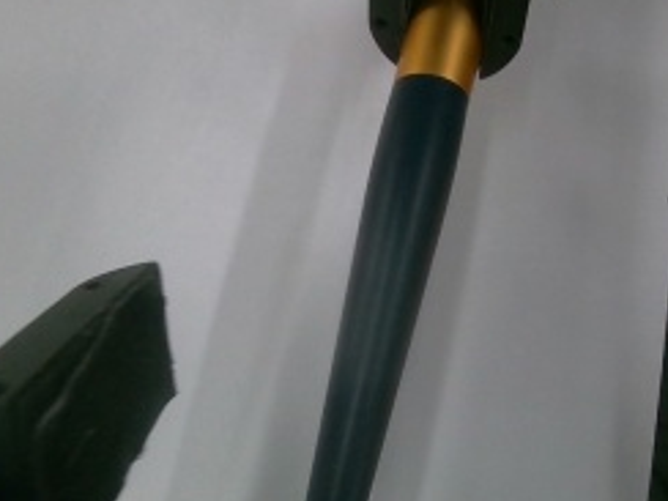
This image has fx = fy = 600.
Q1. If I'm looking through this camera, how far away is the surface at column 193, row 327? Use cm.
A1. 16.5 centimeters

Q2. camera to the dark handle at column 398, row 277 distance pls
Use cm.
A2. 11.2 centimeters

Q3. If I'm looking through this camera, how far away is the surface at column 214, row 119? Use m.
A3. 0.185 meters

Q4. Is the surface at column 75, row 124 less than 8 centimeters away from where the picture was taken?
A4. No

